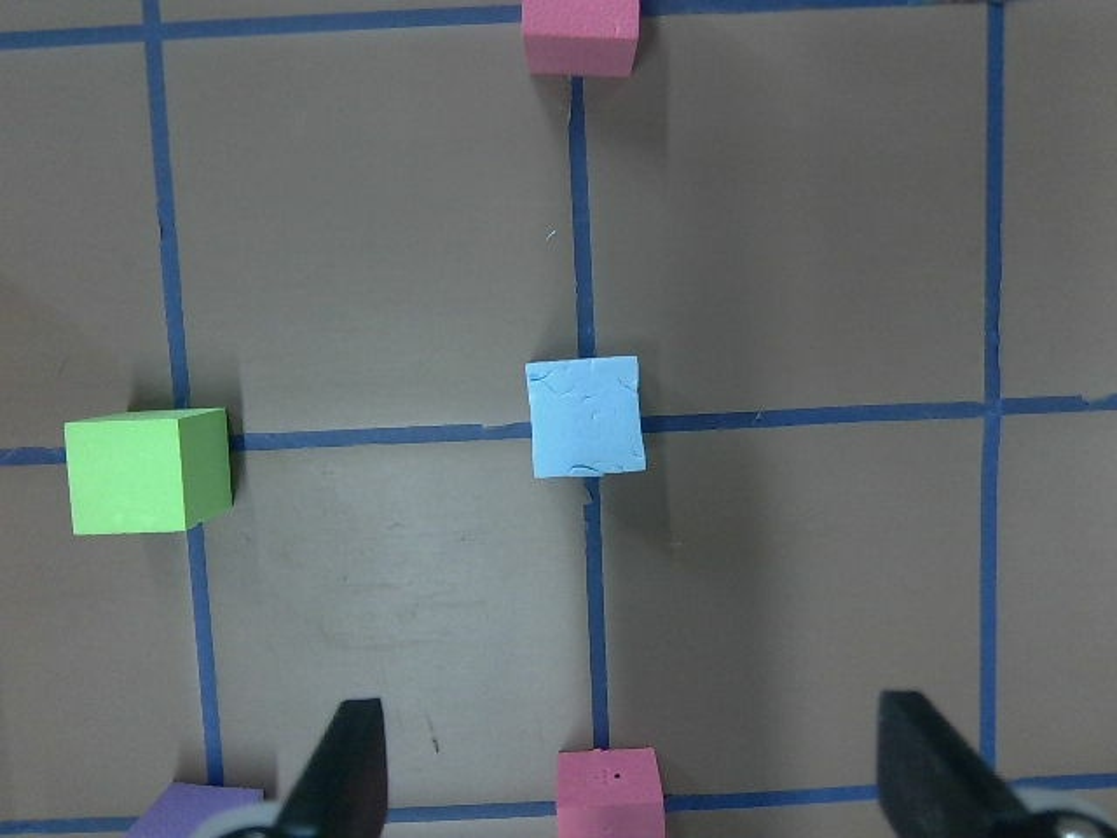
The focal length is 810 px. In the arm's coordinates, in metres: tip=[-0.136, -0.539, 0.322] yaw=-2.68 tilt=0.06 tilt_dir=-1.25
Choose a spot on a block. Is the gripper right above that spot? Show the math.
Block: pixel (149, 472)
Where the gripper would land: (584, 491)
Error right in the image ≈ -0.228 m
Error up in the image ≈ 0.024 m
Image right, in the arm's axes = (cos(yaw), sin(yaw)) = (cos(-2.68), sin(-2.68)) = (-0.895, -0.445)
Image up, in the arm's axes = (-sin(yaw), cos(yaw)) = (0.445, -0.895)
Move = error right × image right + error up × image up = -0.228 × (-0.895, -0.445) + 0.024 × (0.445, -0.895) = (0.215, 0.080) m
Target = tip + move = (-0.136, -0.539) + (0.215, 0.080) = (0.079, -0.459) m
Length of the move = √(0.215² + 0.080²) = 0.229 m
Lined up (within 0.02 m)? 0.229 ≥ 0.02, so no
